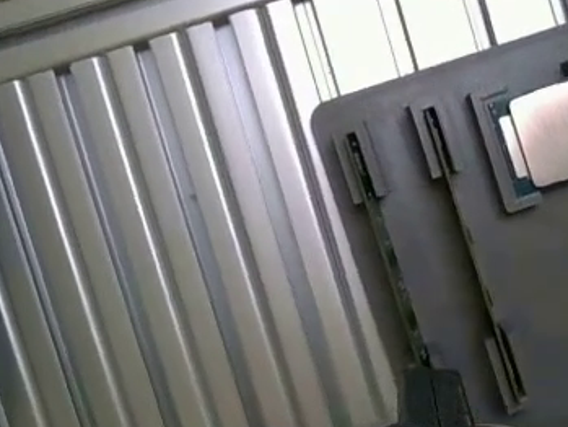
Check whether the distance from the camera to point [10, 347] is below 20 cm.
no
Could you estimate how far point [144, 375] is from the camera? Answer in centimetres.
Estimated at 33.0 cm.
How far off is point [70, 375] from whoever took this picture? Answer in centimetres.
Around 33.6 cm.
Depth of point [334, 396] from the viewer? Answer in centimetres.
It's about 31.6 cm away.
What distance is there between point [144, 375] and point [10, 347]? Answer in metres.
Roughly 0.068 m.
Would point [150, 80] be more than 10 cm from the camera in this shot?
yes
